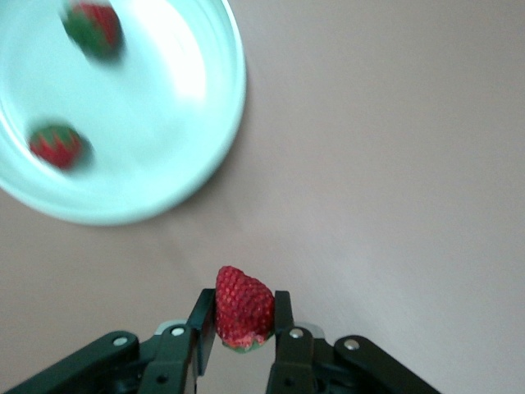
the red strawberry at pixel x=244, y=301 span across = 26 mm.
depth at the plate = 232 mm.
